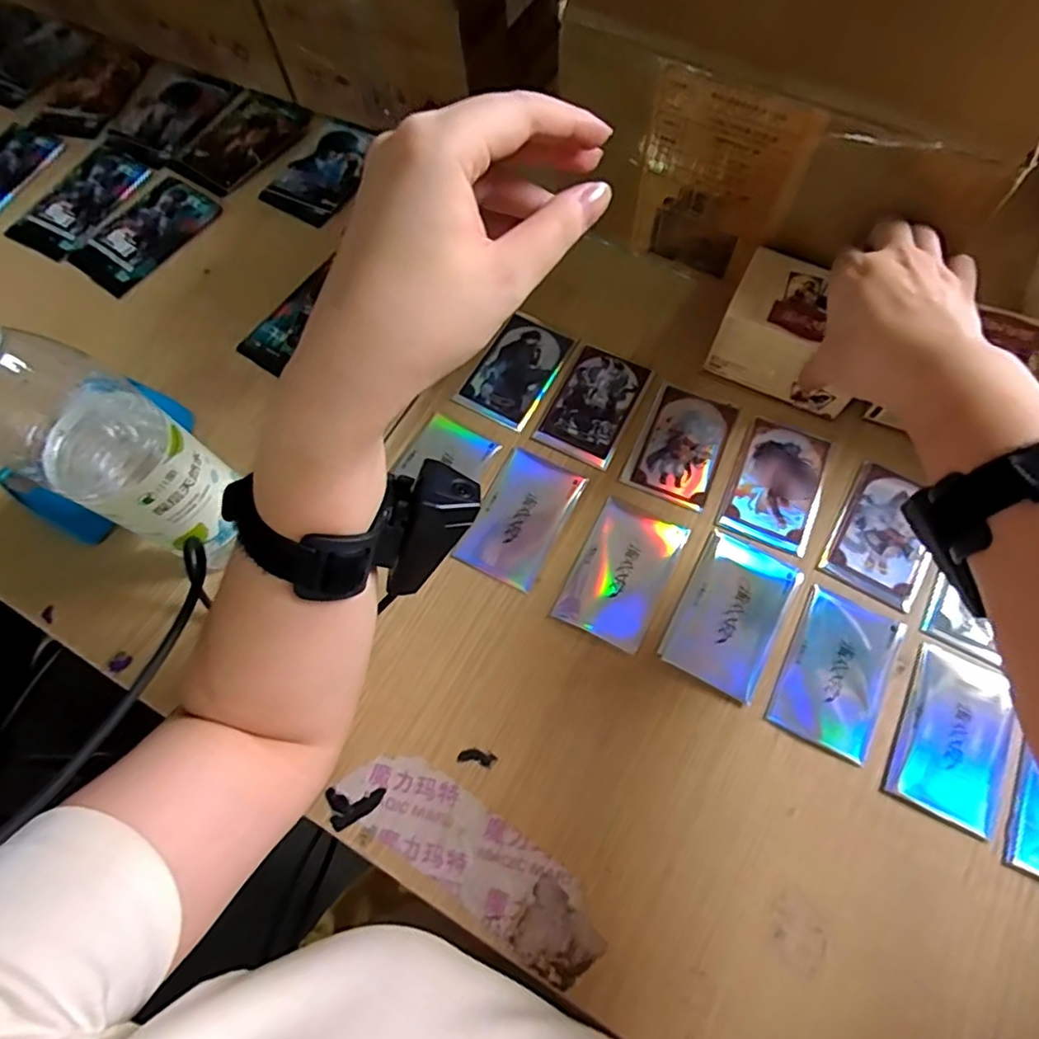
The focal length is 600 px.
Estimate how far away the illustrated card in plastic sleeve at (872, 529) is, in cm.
40.2
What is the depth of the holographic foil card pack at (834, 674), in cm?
37.4
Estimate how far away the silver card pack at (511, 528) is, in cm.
41.4
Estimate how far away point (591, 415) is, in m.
0.444
